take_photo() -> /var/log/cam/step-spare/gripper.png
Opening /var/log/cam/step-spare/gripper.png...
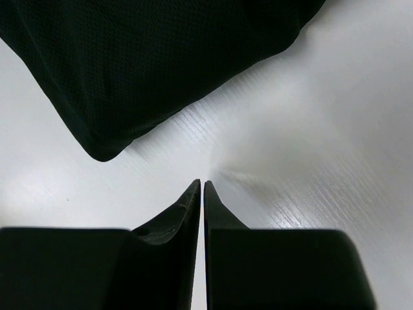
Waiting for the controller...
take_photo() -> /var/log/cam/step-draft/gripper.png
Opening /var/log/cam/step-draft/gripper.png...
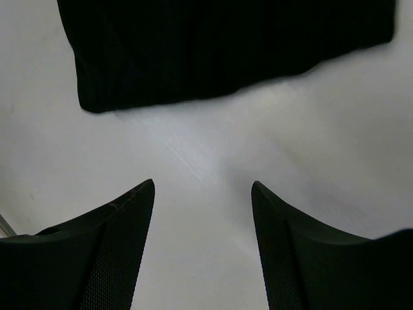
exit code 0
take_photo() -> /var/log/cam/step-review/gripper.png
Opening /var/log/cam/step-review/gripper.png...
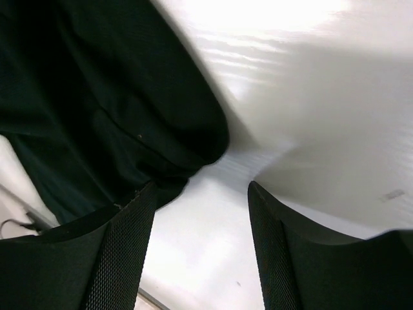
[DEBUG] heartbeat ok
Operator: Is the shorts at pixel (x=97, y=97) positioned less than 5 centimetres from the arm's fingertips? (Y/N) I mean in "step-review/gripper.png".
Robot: N
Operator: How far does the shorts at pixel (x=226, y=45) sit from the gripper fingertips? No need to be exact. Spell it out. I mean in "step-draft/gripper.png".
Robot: Eleven centimetres
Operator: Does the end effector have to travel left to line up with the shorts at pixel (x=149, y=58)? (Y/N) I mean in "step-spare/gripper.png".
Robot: Y
